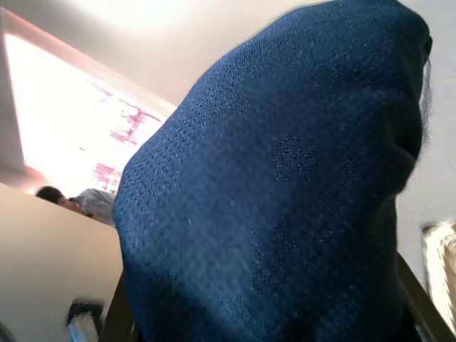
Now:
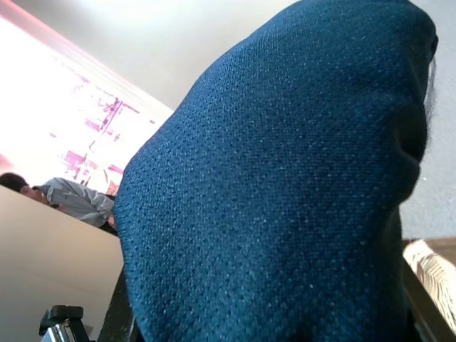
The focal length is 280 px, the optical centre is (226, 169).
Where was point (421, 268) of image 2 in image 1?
[449, 253]
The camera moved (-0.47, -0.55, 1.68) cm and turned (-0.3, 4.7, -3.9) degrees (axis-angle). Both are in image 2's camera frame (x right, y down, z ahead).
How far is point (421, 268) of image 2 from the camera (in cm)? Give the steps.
Same point in image 1: (449, 253)
Lens distortion: small
With the camera's turn undone = (449, 253) rotated by (0.3, -4.7, 3.9) degrees = (408, 260)
Shift in x = 408 - 421 = -13 px
Pixels from centre = 408 - 226 = 182 px
Depth = (focal length × move right - pixels from centre × move ahead) / shift = (280 × (-0.47) - 182 × 1.68) / (-13) = (-131.6 - 305.76) / (-13) = -437.36 / (-13) = 33.6 cm
